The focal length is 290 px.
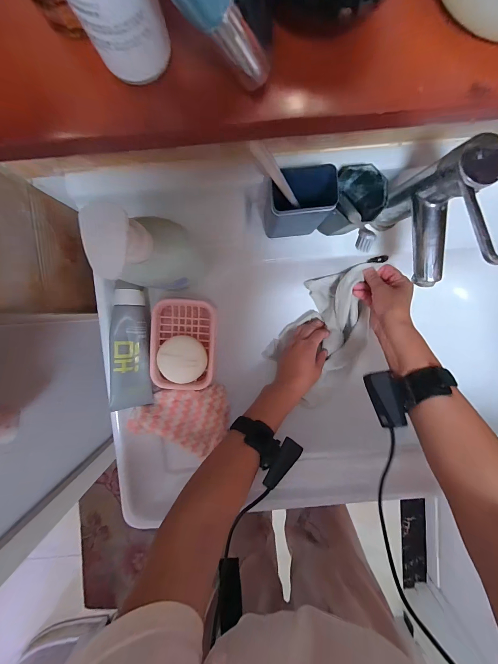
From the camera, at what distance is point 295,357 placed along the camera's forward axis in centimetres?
45.8

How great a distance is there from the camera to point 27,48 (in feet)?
0.51

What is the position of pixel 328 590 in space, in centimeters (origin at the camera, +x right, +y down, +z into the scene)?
(12.8, 41.8, 46.3)

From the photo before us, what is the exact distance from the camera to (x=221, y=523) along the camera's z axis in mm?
321

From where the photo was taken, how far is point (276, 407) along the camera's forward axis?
16.76 inches

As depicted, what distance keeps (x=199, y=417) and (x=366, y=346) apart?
308 millimetres

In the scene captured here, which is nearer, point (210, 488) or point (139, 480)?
point (210, 488)

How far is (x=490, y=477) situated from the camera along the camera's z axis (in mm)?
290

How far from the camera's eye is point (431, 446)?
13.13 inches

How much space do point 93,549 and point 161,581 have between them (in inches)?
48.58

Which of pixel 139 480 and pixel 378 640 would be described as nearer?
pixel 378 640

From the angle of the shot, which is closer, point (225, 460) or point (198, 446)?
point (225, 460)

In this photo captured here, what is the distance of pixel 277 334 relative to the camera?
0.54 metres

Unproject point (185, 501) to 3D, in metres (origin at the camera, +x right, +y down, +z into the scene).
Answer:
(-0.072, 0.192, 0.324)

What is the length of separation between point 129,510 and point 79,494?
0.37m

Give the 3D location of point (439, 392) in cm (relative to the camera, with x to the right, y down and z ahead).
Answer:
(22.3, 7.1, 33.6)

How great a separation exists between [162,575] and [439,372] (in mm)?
365

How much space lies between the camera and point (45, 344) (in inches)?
22.47

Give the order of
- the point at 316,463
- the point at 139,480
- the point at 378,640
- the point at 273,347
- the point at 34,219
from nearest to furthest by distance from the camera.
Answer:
the point at 378,640 → the point at 34,219 → the point at 139,480 → the point at 316,463 → the point at 273,347

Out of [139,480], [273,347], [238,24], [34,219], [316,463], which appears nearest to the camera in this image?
[238,24]

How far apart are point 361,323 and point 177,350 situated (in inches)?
12.53

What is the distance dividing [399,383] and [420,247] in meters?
0.16

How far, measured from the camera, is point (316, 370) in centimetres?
46.6
